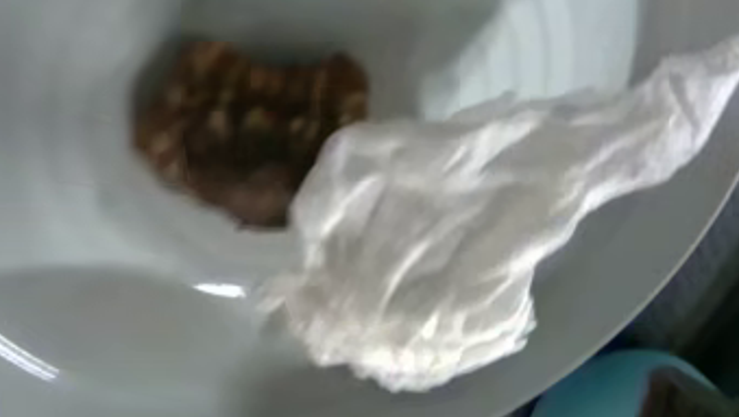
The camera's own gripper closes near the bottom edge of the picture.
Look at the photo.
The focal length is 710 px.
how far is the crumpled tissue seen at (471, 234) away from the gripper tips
That's about 39 mm.
